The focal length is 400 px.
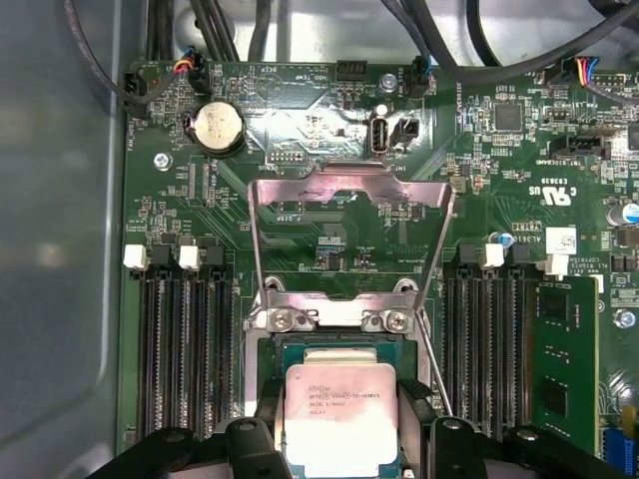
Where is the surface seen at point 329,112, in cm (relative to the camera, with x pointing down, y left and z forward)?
(-5.6, -0.5, 16.8)

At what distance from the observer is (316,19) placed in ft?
0.60

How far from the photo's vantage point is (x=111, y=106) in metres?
0.16

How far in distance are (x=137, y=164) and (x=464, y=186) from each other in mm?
138

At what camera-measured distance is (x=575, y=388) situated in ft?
0.45

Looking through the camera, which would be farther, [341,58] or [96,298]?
[341,58]

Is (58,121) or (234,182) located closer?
(58,121)

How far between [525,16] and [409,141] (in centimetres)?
8.9

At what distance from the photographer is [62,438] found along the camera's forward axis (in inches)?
5.15

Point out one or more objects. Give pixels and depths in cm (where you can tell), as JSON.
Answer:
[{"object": "cpu", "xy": [342, 415], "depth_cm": 15.3}, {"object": "cover", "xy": [349, 181]}]

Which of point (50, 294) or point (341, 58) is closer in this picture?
point (50, 294)

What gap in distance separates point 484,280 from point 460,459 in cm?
8.4

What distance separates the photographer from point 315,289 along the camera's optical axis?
0.16 metres

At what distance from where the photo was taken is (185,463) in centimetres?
9.7

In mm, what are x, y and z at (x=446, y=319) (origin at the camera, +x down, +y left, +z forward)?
(31, -54, 163)

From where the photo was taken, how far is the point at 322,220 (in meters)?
0.17

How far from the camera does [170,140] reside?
166mm

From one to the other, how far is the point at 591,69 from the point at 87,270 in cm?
20.6
